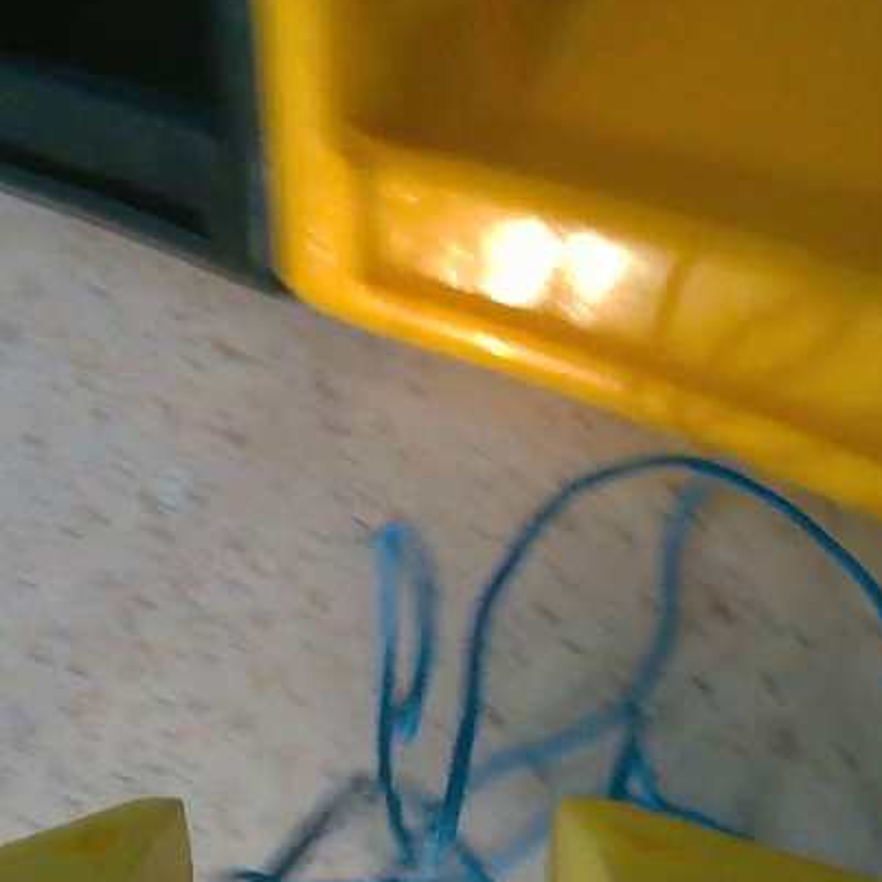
Prompt: Which half of the photo, left or right, would you crop off to keep the part of the black bin seen at (99, 102)?
Response: Right

Prompt: Does the black bin seen at (99, 102) come before or after the image centre in a right-to-left scan?
Response: After

